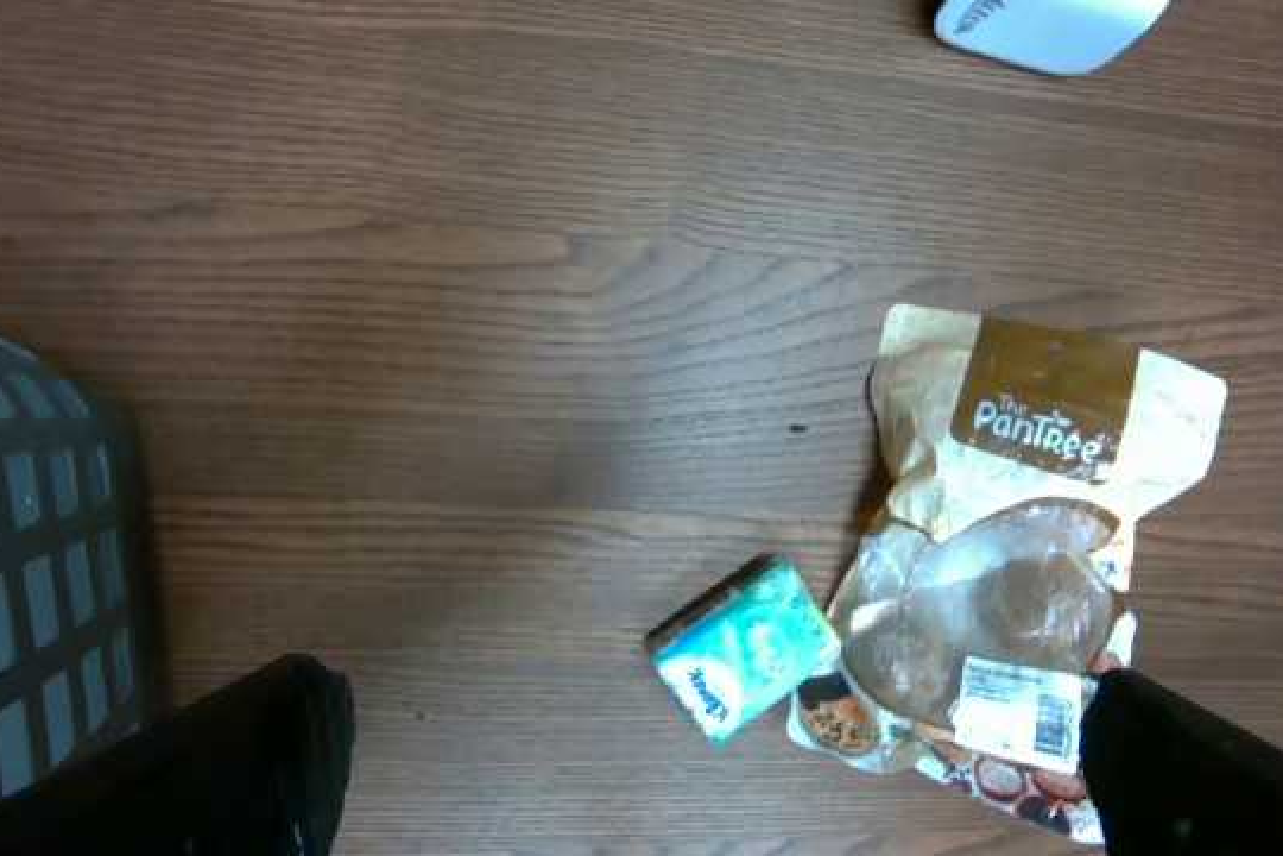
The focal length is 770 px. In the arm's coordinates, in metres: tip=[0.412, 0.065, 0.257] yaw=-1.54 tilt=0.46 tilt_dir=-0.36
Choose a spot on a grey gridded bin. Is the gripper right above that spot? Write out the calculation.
Grey gridded bin: pixel (53, 681)
Spot straight below the gripper: (601, 482)
Offset right in the image ≈ -0.170 m
Offset up in the image ≈ -0.049 m
Image right, in the arm's axes = (cos(yaw), sin(yaw)) = (cos(-1.54), sin(-1.54)) = (0.031, -1.000)
Image up, in the arm's axes = (-sin(yaw), cos(yaw)) = (1.000, 0.031)
Move = offset right × image right + offset up × image up = -0.170 × (0.031, -1.000) + (-0.049) × (1.000, 0.031) = (-0.054, 0.168) m
Goal = tip + move = (0.412, 0.065) + (-0.054, 0.168) = (0.358, 0.233) m
Distance to move = √((-0.054)² + 0.168²) = 0.176 m
Lined up (within 0.02 m)? 0.176 ≥ 0.02, so no
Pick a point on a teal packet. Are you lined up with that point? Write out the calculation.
Teal packet: pixel (749, 640)
Spot straight below the gripper: (601, 482)
Offset right in the image ≈ 0.065 m
Offset up in the image ≈ -0.068 m
Image right, in the arm's axes = (cos(yaw), sin(yaw)) = (cos(-1.54), sin(-1.54)) = (0.031, -1.000)
Image up, in the arm's axes = (-sin(yaw), cos(yaw)) = (1.000, 0.031)
Move = offset right × image right + offset up × image up = 0.065 × (0.031, -1.000) + (-0.068) × (1.000, 0.031) = (-0.066, -0.067) m
Goal = tip + move = (0.412, 0.065) + (-0.066, -0.067) = (0.346, -0.002) m
Distance to move = √((-0.066)² + (-0.067)²) = 0.094 m
Lined up (within 0.02 m)? 0.094 ≥ 0.02, so no
